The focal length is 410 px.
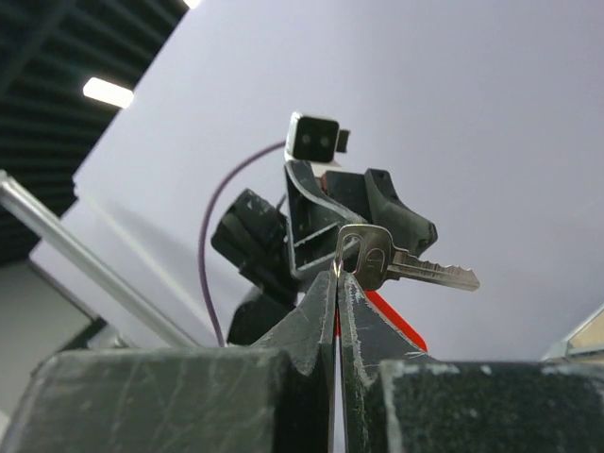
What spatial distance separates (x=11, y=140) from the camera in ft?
9.208

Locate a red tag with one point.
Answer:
(408,329)

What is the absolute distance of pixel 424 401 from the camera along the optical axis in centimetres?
3.1

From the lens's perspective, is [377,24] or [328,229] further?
[377,24]

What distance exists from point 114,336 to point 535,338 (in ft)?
3.337

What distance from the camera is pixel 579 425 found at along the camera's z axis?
0.028 metres

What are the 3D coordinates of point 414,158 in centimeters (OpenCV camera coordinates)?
(20.6, -12.4, 72.9)

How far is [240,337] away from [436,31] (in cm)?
59.3

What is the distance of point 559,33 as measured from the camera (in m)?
0.644

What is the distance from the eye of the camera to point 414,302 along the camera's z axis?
0.779m

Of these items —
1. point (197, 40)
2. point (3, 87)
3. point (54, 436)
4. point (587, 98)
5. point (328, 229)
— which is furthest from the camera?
point (3, 87)

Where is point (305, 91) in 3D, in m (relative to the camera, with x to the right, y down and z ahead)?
(0.008, -0.248, 0.756)

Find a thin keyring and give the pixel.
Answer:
(338,267)

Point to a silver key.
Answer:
(411, 270)

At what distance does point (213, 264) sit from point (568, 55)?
30.18 inches

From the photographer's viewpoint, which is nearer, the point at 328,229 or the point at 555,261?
the point at 328,229

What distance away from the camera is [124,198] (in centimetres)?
90.0

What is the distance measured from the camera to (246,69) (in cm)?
78.0

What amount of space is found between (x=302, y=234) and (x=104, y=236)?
0.743m

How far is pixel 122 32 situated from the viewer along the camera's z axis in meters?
2.978
